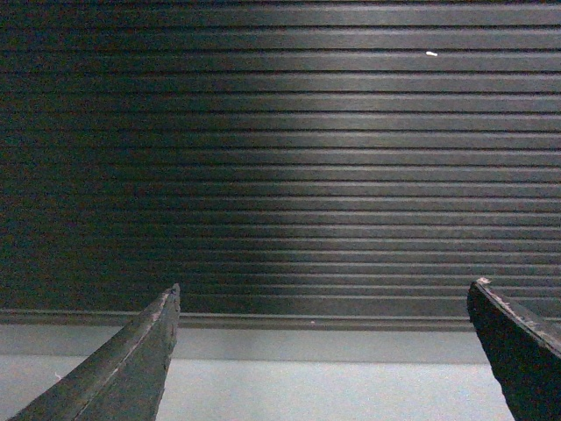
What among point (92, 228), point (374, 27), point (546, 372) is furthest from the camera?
point (92, 228)

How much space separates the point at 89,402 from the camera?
62 millimetres

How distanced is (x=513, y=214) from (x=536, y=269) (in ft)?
0.356

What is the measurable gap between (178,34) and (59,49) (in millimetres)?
136

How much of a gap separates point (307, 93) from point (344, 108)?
0.048 m

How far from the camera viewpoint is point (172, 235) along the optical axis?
50.2 cm

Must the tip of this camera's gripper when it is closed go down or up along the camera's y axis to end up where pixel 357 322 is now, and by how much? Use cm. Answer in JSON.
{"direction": "down", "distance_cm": 15.1}

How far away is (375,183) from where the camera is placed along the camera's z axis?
1.520 feet

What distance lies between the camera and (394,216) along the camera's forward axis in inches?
19.21

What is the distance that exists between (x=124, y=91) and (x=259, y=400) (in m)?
0.505

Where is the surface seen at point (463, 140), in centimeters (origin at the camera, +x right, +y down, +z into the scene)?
(21.5, -9.4, 43.1)

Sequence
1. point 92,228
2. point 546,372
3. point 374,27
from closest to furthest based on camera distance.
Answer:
1. point 546,372
2. point 374,27
3. point 92,228

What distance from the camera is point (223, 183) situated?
18.22 inches

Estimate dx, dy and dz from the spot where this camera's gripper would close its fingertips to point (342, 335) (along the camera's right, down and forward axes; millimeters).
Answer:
(83, 180, 500)

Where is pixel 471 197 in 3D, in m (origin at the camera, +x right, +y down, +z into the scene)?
(0.245, -0.026, 0.470)

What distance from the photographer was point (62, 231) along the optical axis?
49.9 cm

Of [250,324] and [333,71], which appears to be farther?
[250,324]

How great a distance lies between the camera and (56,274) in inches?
21.08

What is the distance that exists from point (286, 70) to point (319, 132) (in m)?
0.081

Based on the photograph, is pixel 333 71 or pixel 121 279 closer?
pixel 333 71

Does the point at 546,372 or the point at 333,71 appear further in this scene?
the point at 333,71

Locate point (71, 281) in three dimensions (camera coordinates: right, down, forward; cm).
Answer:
(-33.7, 10.1, 54.2)

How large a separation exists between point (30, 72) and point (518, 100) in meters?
0.564

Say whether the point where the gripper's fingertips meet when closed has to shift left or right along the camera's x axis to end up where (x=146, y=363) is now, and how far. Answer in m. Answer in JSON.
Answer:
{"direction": "left", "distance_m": 0.041}

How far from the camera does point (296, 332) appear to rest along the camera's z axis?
59.6cm

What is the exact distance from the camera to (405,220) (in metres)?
0.492

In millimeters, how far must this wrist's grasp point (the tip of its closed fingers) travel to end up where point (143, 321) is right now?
47
